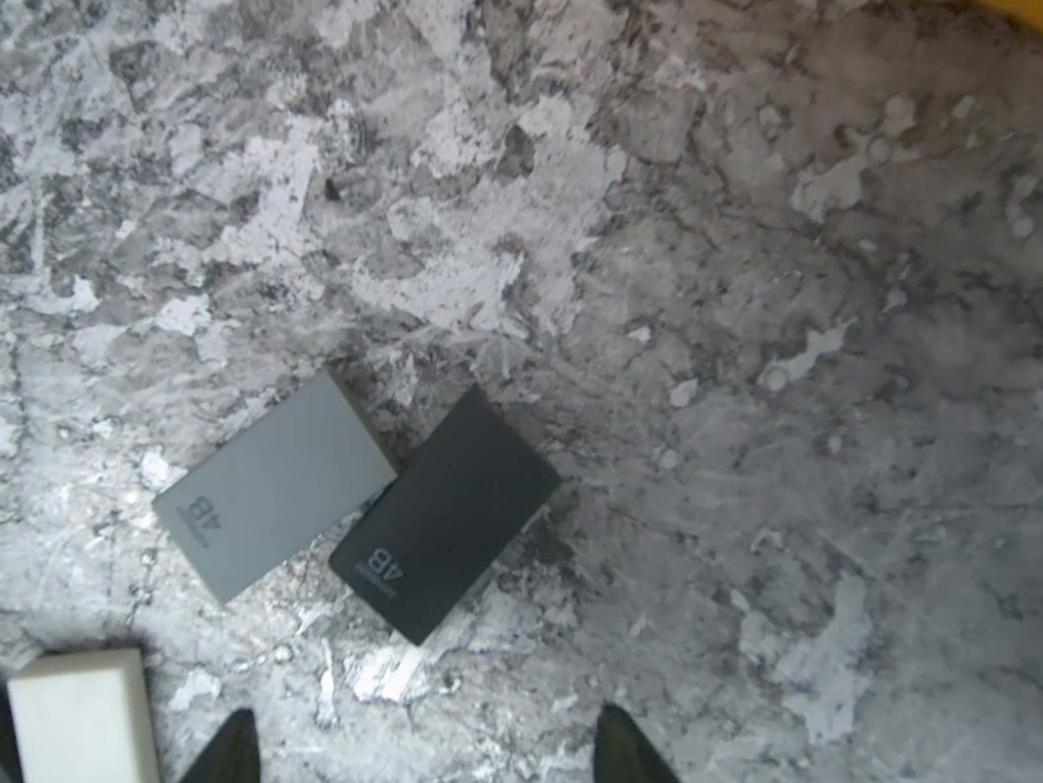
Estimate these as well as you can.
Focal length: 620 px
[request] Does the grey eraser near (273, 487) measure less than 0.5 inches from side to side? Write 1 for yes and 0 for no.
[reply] 0
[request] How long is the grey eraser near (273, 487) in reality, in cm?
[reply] Somewhere around 4.5 centimetres.
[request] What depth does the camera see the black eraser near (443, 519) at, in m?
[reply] It's about 0.126 metres away.
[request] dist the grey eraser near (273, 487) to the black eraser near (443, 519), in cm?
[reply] Somewhere around 3.5 centimetres.
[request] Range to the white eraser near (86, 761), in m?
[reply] It's 0.133 metres away.
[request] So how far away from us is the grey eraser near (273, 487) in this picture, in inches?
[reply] It's about 5.0 inches away.
